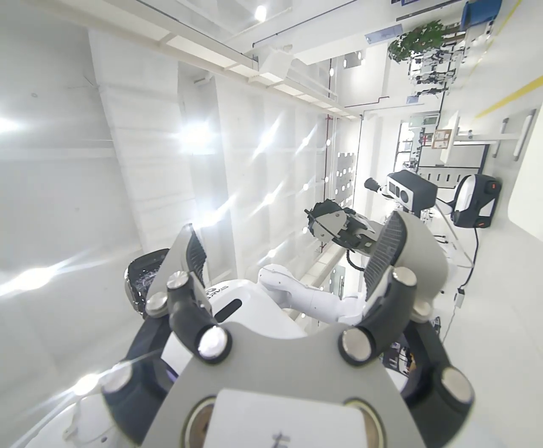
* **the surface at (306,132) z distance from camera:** 6.52 m
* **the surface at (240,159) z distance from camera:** 4.52 m
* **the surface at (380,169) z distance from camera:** 6.93 m
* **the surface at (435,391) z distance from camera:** 0.06 m
